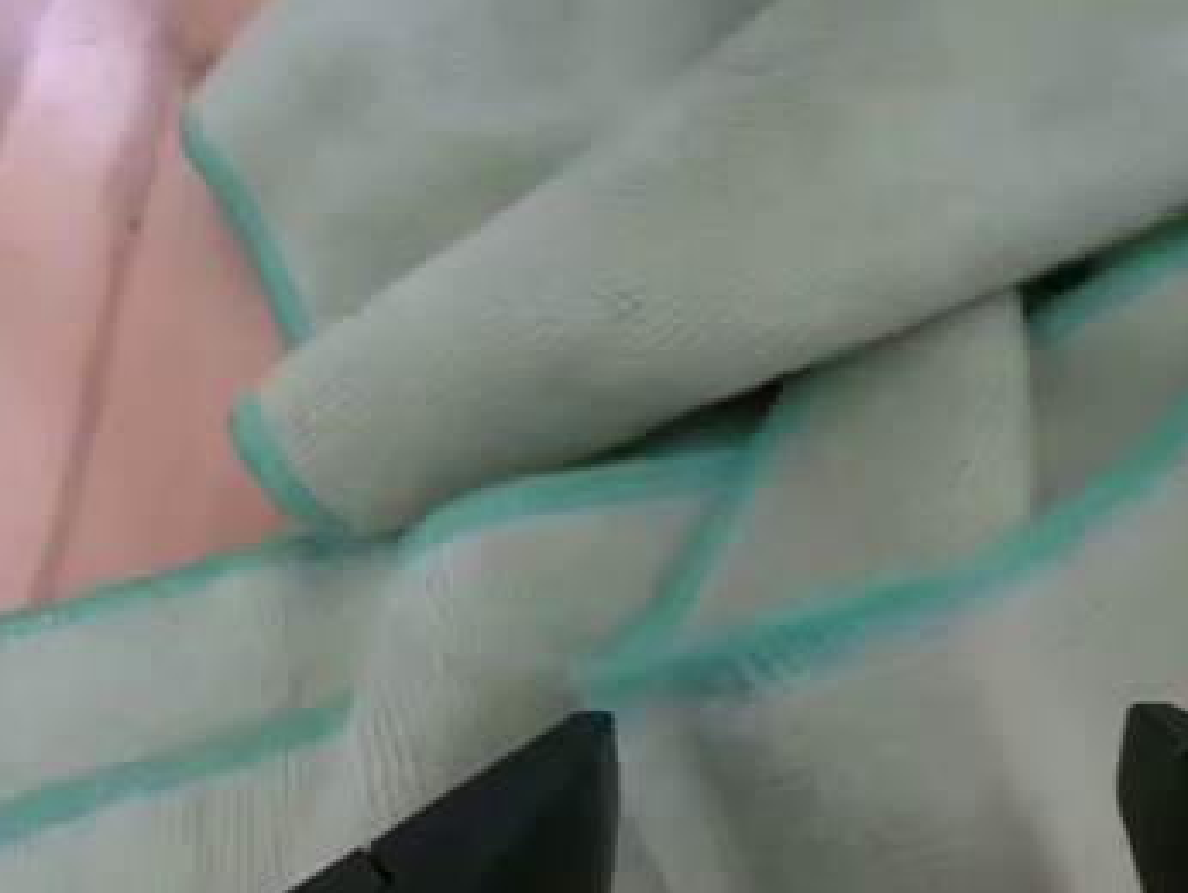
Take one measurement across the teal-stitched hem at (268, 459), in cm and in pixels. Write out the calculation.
Actual span ≈ 2.5 cm
Opposite edges: (235, 413), (324, 535)
Span in pixels = √((324 - 235)² + (535 - 413)²) = 151 px
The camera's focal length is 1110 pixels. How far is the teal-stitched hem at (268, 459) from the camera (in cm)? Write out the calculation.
Depth = focal length · actual span / span in pixels = 1110 · 2.5 / 151 = 18.4 cm
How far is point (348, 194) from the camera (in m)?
0.23
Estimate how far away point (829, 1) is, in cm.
18.7
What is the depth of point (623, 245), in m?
0.18
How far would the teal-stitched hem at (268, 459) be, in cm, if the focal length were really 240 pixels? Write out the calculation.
Depth = focal length · actual span / span in pixels = 240 · 2.5 / 151 = 4.0 cm
